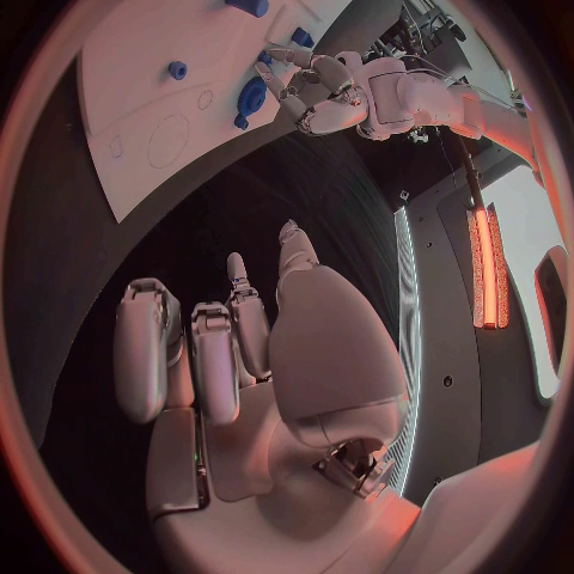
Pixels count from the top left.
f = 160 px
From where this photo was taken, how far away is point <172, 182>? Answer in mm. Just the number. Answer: 200
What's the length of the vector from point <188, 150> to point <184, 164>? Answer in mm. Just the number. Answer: 23
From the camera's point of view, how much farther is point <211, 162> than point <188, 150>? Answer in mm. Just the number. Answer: 81
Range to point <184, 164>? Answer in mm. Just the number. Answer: 198
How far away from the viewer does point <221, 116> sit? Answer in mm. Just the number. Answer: 185
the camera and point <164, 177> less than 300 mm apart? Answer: yes
